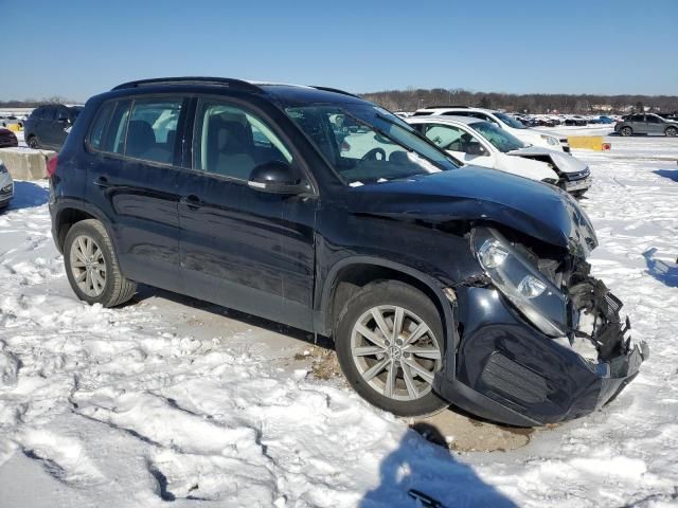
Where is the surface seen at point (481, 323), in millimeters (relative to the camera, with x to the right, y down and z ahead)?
(731, 356, 2928)

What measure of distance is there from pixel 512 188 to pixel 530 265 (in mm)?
785

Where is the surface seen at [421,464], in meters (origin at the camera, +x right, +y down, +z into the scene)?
(0.43, 1.09, 2.97)

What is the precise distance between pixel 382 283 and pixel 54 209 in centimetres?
342

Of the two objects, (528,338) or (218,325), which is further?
(218,325)

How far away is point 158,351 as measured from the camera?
424 cm

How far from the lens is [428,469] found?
2.93 m

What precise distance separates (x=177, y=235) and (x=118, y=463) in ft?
5.95

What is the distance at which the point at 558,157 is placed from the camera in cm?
1074

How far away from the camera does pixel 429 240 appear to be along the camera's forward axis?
312 centimetres

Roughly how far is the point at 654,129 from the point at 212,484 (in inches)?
1744

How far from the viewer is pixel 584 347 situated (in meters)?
3.03

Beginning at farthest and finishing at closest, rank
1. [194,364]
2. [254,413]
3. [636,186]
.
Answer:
[636,186] > [194,364] > [254,413]

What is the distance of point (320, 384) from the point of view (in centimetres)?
379

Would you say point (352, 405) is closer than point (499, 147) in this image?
Yes

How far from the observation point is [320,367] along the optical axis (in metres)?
4.07

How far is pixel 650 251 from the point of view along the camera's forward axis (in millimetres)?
7266

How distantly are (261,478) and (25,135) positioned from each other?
2206cm

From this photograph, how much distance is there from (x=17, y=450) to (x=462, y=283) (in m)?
2.47

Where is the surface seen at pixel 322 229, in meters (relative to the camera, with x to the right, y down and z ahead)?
(-0.10, -0.15, 3.47)

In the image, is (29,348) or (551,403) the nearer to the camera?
(551,403)

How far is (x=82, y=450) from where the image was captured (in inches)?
117

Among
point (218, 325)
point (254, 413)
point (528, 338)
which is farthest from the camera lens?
point (218, 325)
